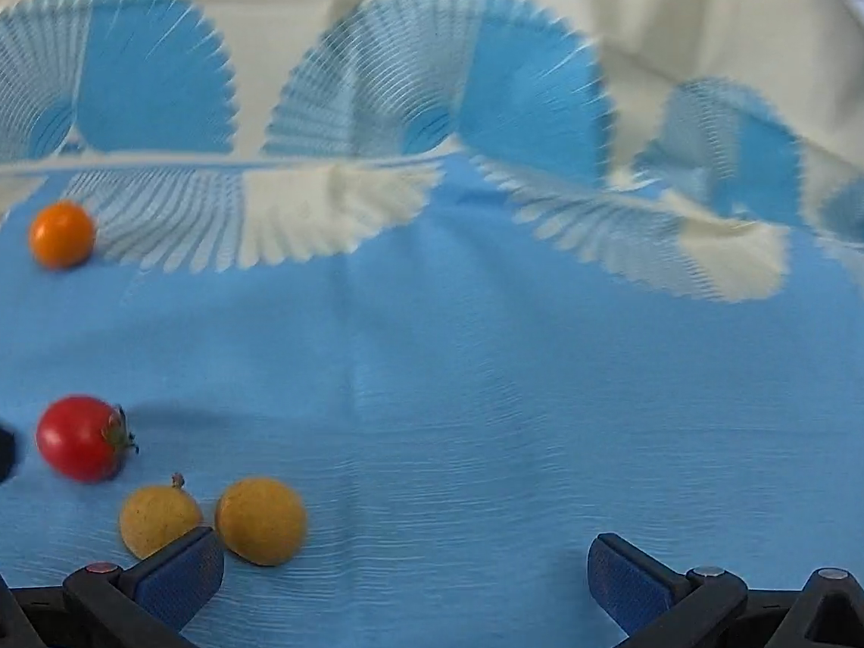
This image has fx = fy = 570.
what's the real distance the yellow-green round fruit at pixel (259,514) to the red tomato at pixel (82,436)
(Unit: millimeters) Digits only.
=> 68
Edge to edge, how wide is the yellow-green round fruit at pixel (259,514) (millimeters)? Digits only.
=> 27
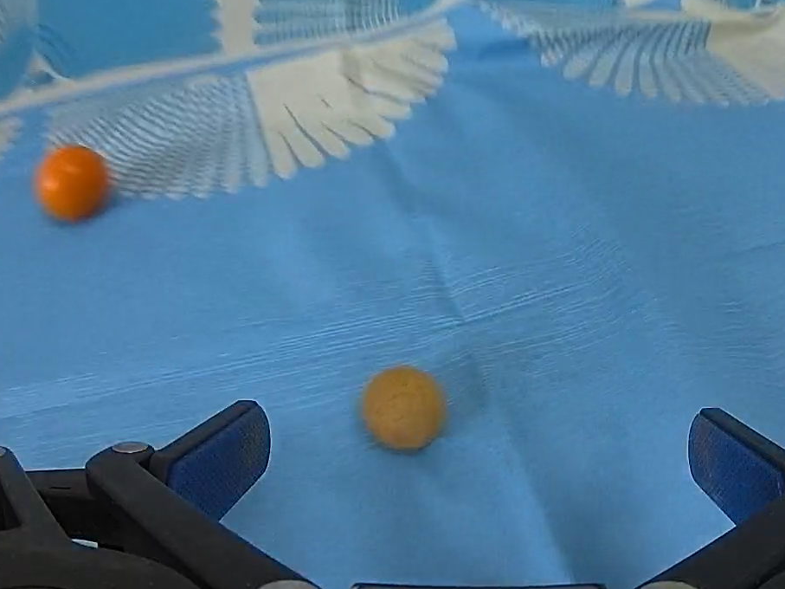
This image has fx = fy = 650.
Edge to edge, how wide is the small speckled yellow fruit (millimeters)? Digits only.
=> 25
